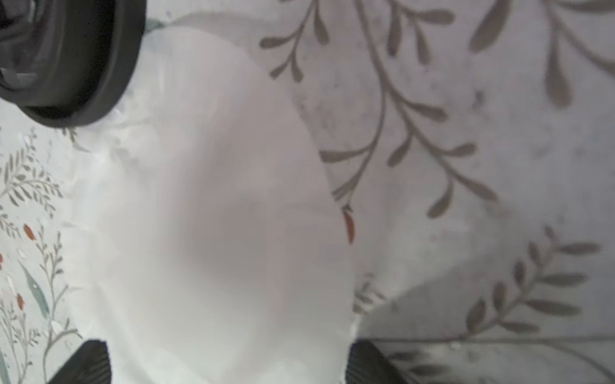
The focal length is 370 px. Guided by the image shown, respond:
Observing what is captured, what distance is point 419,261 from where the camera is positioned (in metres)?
0.095

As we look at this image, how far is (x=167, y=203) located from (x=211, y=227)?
21 millimetres

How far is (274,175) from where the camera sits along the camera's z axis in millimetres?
98

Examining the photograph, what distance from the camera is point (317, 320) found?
0.103m

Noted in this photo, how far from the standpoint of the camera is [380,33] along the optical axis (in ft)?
0.273

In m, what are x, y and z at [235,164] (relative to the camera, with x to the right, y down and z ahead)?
(-0.021, -0.007, 0.103)

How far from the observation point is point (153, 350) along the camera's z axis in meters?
0.128

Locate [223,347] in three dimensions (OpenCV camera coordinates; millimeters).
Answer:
(-27, 44, 115)

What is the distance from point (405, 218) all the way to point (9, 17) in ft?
0.463

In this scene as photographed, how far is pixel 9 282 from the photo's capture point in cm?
18.4

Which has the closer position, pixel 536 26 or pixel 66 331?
pixel 536 26

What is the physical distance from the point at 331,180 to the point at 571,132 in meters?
0.046

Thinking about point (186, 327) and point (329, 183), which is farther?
point (186, 327)

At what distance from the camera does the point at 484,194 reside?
0.282 ft

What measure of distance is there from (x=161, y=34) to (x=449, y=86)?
0.261ft

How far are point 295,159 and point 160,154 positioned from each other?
50mm

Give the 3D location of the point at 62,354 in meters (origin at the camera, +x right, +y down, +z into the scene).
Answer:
(-0.127, 0.079, 0.176)

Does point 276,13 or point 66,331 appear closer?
point 276,13

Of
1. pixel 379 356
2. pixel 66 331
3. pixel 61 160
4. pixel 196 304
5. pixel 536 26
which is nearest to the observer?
pixel 536 26

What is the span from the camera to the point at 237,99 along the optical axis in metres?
0.098

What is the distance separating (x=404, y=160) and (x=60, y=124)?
0.117m

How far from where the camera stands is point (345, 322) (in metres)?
0.102

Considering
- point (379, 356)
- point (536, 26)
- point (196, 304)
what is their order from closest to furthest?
point (536, 26) < point (379, 356) < point (196, 304)
